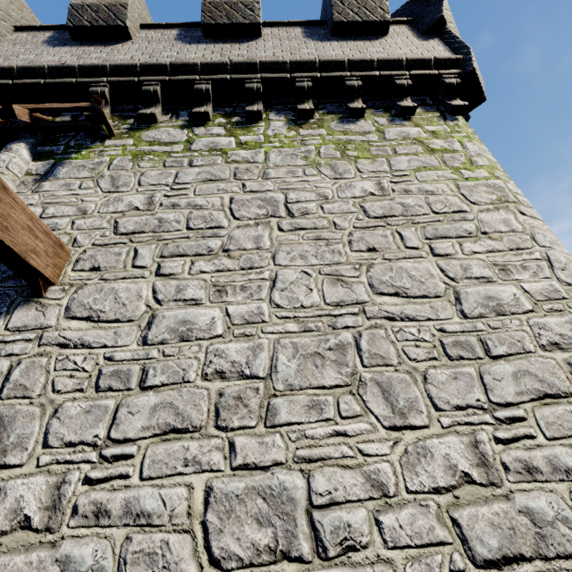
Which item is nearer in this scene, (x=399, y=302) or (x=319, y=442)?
(x=319, y=442)

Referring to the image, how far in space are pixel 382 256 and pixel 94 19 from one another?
8.35m

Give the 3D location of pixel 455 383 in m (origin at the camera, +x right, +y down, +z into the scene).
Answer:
(1.65, 0.95, 2.79)

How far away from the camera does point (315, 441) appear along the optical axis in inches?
99.0

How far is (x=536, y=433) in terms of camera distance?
2.55 m

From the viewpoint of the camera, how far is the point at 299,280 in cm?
347

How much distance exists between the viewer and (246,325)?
313 cm

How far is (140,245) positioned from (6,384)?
6.45 ft

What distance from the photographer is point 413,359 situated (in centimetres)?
292

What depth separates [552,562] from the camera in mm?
2082

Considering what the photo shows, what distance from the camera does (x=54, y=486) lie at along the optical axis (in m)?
2.33

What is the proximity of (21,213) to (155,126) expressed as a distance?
334 cm

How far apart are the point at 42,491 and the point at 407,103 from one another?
762 centimetres

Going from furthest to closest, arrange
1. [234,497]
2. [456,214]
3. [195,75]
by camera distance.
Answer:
[195,75], [456,214], [234,497]

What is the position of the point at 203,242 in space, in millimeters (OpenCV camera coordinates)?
(-1100, -577, 3805)

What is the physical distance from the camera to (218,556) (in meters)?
2.10

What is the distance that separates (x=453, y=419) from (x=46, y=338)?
4.16m

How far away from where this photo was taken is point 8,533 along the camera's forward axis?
2.17 metres

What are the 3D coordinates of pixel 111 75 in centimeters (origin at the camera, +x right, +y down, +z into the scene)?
(-351, -423, 575)

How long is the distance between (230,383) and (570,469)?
3.01 meters

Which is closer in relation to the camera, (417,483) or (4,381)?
(417,483)

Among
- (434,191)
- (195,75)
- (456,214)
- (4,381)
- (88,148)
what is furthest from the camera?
(195,75)

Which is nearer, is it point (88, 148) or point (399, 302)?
point (399, 302)
